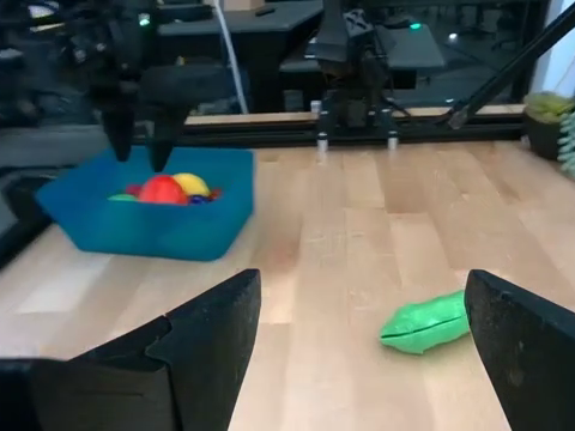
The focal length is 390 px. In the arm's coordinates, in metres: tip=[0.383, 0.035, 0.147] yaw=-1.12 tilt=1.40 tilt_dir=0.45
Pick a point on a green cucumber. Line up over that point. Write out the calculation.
Green cucumber: at (425, 323)
Spot straight below the gripper: below the image
Gap right in the image ~ 0.050 m
Gap up in the image ~ 0.109 m
Image right, in the arm's axes = (cos(yaw), sin(yaw)) = (cos(-1.12), sin(-1.12)) = (0.436, -0.900)
Image up, in the arm's axes = (-sin(yaw), cos(yaw)) = (0.900, 0.436)
Move = gap right * image right + gap up * image up = 0.050 * (0.436, -0.900) + 0.109 * (0.900, 0.436) = (0.120, 0.003) m
New position = tip + move = (0.383, 0.035) + (0.120, 0.003) = (0.503, 0.038) m
Length of the move = sqrt(0.120**2 + 0.003**2) = 0.120 m
Lined up before the move (within 0.02 m)? 0.120 >= 0.02, so no
